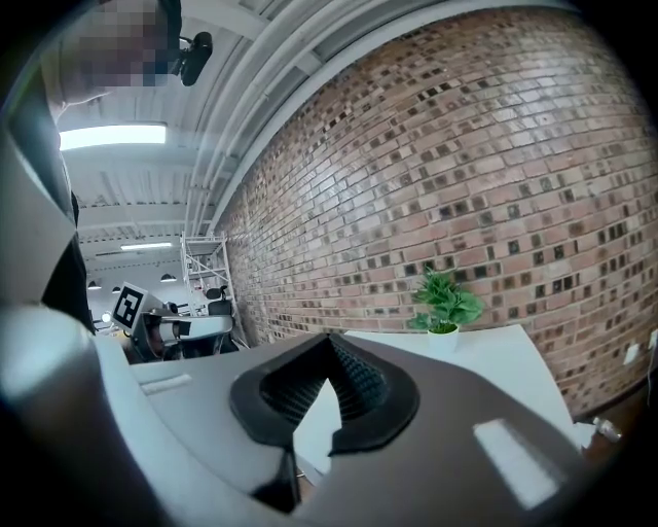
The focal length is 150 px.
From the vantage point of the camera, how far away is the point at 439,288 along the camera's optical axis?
1.393ft

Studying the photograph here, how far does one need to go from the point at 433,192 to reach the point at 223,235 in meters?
2.58

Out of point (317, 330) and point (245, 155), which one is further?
point (245, 155)

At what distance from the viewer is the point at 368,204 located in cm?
68.5

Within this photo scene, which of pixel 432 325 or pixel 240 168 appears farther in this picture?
pixel 240 168

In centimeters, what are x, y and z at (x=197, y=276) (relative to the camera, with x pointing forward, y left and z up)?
(177.7, 182.3, -22.8)

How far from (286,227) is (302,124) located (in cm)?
77.7

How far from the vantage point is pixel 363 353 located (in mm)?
78

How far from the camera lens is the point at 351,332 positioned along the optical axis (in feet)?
2.60

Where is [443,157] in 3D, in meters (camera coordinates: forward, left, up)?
(0.456, -0.441, 0.393)

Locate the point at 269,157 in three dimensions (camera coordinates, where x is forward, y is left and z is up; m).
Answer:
(1.181, 0.524, 0.900)

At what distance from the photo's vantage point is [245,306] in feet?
6.05

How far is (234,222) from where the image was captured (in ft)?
5.91

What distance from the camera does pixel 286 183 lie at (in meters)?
1.05

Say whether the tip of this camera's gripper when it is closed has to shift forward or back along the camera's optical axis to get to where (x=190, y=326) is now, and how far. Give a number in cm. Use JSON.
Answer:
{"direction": "forward", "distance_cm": 4.6}

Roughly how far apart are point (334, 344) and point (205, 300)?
2.43 meters

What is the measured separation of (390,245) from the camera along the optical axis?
2.117ft

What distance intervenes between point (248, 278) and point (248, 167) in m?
1.26

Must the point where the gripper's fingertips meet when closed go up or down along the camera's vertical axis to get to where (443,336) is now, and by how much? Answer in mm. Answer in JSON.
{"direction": "down", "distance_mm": 180}

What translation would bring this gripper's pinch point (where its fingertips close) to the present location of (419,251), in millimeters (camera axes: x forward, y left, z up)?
(462, -368, 86)

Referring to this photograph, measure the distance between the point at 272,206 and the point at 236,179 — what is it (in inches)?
42.72

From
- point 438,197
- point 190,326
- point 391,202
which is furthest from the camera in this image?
point 391,202

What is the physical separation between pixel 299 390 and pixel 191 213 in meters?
3.41

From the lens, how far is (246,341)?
207.2cm

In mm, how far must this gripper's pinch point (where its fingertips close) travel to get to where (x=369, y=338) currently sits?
691

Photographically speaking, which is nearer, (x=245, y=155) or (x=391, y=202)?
(x=391, y=202)

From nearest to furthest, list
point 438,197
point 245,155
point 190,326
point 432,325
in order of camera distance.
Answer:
point 190,326 < point 432,325 < point 438,197 < point 245,155
